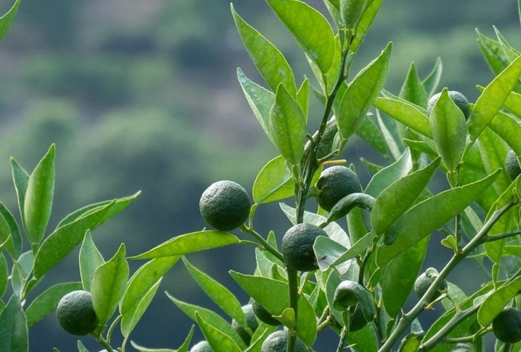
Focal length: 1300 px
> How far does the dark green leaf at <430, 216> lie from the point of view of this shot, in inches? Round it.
31
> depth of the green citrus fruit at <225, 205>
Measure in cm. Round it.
84
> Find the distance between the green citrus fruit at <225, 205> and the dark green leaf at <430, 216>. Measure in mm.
134
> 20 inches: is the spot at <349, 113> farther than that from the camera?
yes
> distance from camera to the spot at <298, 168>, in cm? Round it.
82
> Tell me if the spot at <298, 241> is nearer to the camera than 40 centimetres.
no
